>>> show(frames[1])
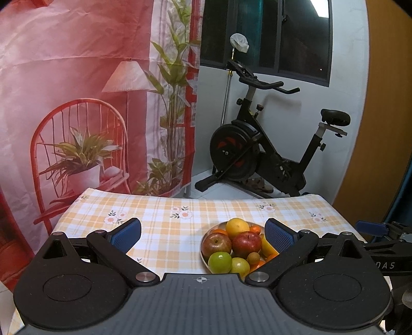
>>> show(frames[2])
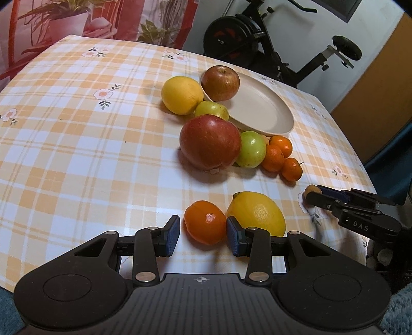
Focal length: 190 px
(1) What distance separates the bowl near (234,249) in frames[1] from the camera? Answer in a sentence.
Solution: The bowl near (234,249) in frames[1] lies at roughly 0.386 m from the camera.
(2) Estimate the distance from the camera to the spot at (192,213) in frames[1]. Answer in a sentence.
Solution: The spot at (192,213) in frames[1] is at a depth of 0.552 m.
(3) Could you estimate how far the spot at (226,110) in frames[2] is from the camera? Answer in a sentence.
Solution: Seen from the camera, the spot at (226,110) in frames[2] lies at a depth of 0.246 m.
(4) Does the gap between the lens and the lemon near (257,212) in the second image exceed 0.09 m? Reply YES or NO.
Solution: YES
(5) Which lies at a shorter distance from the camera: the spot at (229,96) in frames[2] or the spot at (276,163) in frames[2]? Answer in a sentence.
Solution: Looking at the spot at (229,96) in frames[2] and the spot at (276,163) in frames[2], the camera sits closer to the spot at (276,163) in frames[2].
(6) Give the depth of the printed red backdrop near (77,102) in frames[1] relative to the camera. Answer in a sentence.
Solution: In camera coordinates, the printed red backdrop near (77,102) in frames[1] has a depth of 0.495 m.
